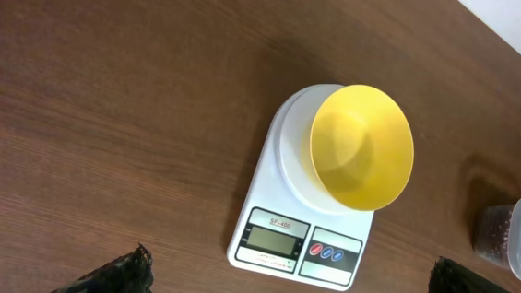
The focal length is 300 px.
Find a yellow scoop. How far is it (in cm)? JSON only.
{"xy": [361, 146], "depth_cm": 33.4}
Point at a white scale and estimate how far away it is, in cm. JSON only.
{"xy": [300, 234], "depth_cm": 31.8}
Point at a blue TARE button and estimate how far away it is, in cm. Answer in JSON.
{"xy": [326, 252], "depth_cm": 33.2}
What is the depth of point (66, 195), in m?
0.251
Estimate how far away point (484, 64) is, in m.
0.515
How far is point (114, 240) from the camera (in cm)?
26.4
